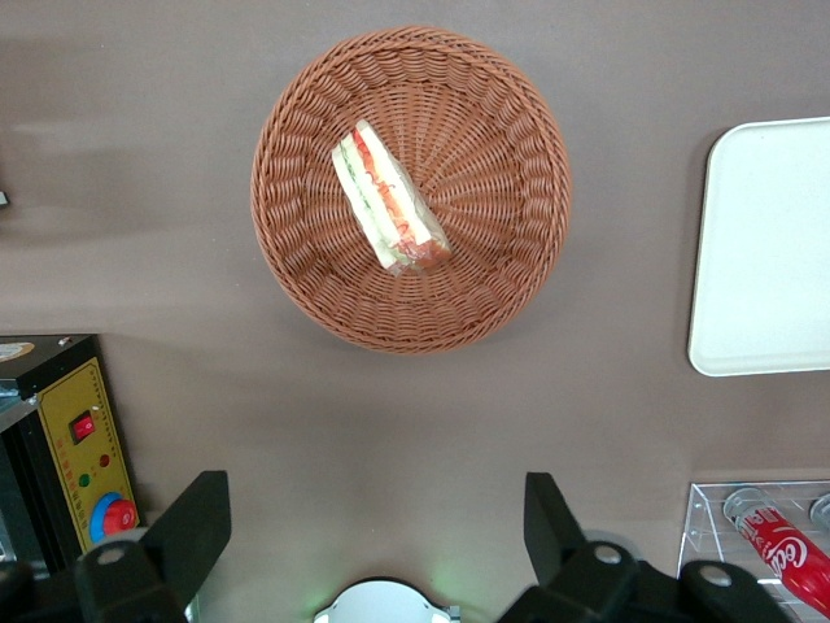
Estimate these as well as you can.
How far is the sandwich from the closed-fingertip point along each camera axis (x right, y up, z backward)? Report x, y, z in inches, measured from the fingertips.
(-0.5, 5.9, -9.9)
